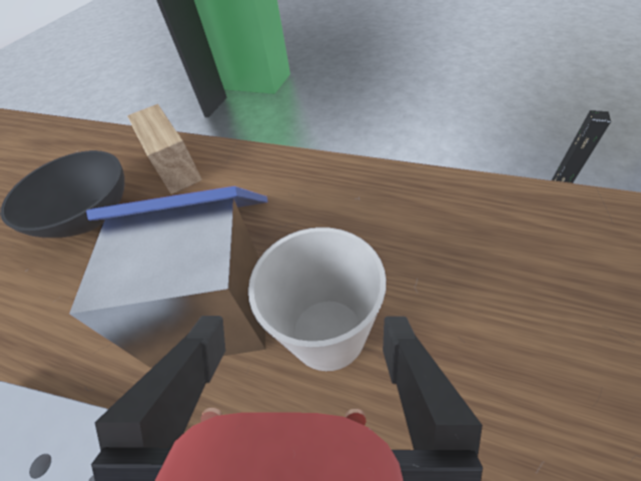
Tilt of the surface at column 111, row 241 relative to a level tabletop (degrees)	0
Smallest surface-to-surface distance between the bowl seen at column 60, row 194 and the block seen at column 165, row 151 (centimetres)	2.8
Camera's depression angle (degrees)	51
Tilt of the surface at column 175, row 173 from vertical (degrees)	0
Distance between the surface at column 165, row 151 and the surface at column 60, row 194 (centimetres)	13.6
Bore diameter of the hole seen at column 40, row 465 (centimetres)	1.3
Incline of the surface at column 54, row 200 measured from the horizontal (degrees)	45
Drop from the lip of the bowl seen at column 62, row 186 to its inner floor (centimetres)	4.1
